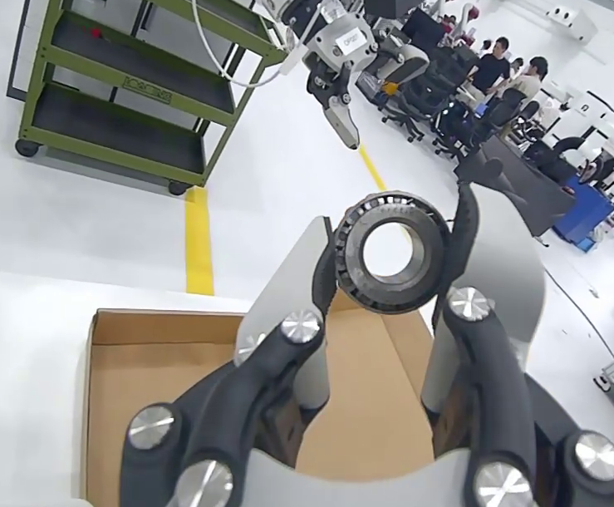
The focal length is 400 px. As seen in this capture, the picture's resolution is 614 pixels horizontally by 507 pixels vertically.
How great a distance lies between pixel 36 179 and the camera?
1441 mm

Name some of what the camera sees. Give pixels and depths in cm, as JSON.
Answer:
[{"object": "bearing", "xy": [427, 266], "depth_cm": 11.7}]

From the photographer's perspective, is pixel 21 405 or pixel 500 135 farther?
pixel 500 135

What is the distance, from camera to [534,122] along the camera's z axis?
10.426 ft

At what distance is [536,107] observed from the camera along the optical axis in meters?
3.063

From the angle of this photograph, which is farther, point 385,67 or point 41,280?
point 41,280

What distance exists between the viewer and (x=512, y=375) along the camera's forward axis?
0.070 meters

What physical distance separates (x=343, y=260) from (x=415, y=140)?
389.0cm

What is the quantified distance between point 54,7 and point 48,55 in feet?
0.492

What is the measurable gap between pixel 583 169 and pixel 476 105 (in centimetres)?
116.8

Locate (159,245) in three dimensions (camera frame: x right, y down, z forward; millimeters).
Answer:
(-515, -30, 1495)

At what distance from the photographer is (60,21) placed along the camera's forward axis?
135.1 centimetres

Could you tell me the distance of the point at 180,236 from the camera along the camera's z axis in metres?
1.572

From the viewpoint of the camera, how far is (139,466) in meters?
0.074

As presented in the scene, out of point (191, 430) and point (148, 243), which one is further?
point (148, 243)

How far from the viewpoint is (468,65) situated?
126.01 inches

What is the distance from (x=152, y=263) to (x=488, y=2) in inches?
277.92

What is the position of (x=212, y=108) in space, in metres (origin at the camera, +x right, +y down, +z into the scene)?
(-0.341, -0.514, 1.442)
